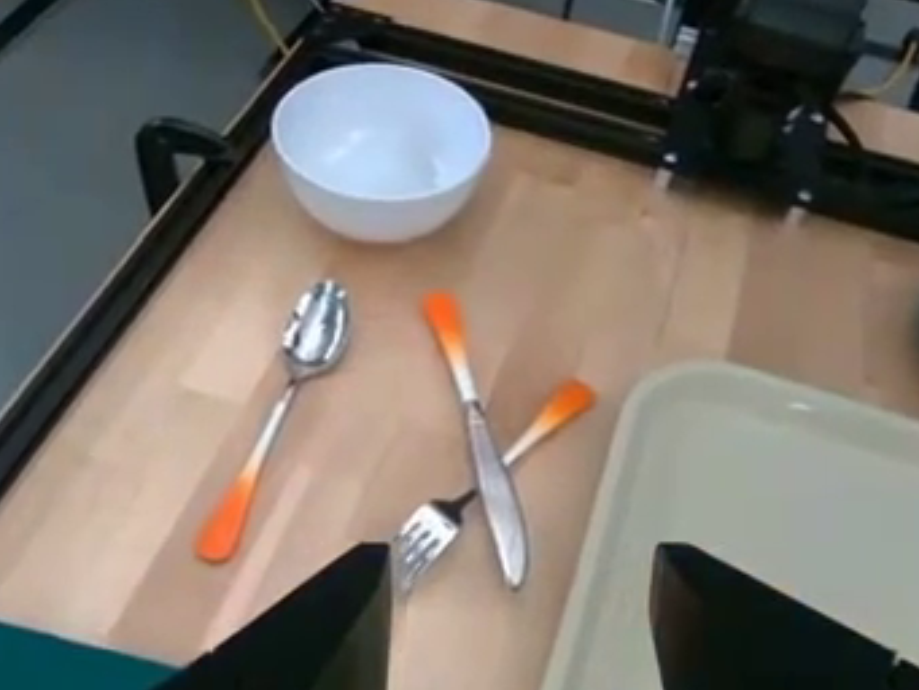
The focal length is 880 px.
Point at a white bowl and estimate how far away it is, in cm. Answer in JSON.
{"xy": [381, 130], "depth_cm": 63.5}
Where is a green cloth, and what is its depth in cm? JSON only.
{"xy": [39, 683], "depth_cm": 43.5}
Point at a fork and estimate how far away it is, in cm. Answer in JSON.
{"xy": [427, 532], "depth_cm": 48.8}
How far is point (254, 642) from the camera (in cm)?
7.7
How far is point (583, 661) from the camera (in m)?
0.466
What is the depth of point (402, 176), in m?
0.632
